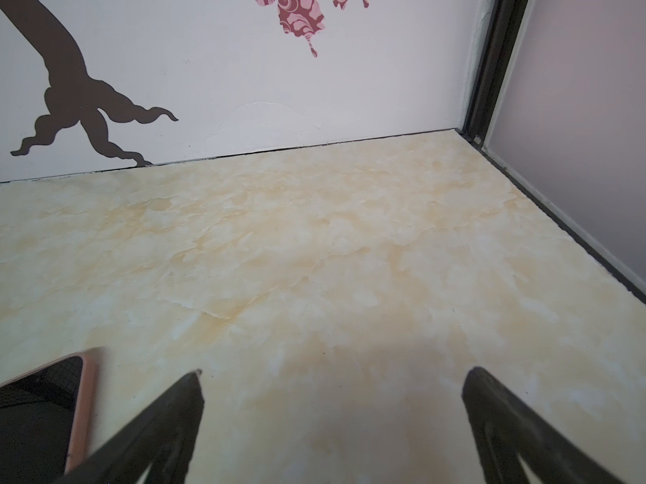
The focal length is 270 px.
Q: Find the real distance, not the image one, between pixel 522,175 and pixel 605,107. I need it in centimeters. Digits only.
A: 12.6
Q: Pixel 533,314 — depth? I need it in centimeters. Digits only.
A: 20.1
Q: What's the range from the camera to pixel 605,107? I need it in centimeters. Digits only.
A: 26.7
